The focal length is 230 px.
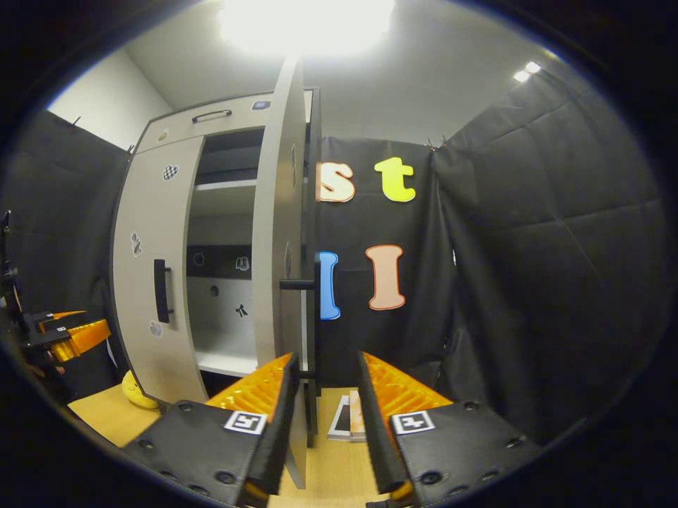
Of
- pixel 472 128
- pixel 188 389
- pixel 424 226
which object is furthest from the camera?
pixel 424 226

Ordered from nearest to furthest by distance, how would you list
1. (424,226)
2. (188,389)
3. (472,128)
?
(188,389) → (472,128) → (424,226)

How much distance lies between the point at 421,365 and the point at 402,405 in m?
0.830

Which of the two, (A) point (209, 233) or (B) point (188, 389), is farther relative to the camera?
(A) point (209, 233)

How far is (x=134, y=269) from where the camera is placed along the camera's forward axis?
0.944 feet

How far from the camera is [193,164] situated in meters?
0.310

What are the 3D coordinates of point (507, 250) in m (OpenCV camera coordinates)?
(0.448, -0.013, 0.484)

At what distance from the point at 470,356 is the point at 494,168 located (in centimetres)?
68.1

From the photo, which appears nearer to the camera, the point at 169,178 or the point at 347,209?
the point at 169,178

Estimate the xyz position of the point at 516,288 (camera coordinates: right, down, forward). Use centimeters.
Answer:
(46.8, 9.9, 45.7)

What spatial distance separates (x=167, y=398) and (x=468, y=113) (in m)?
1.541

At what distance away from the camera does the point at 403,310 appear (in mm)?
779

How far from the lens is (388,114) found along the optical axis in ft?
2.780

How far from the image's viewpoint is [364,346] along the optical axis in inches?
29.79

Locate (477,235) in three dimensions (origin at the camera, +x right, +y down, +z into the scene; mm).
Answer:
(431, -68, 611)

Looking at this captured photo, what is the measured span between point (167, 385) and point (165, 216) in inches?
14.04

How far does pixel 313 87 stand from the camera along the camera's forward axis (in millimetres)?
342

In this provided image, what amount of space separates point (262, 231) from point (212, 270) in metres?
0.504

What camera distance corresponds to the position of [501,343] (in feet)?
1.599

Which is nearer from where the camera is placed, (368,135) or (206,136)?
(206,136)

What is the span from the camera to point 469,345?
2.075 feet

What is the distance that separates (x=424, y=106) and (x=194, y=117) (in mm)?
1014

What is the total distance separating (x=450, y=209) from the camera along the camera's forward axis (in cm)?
74.5
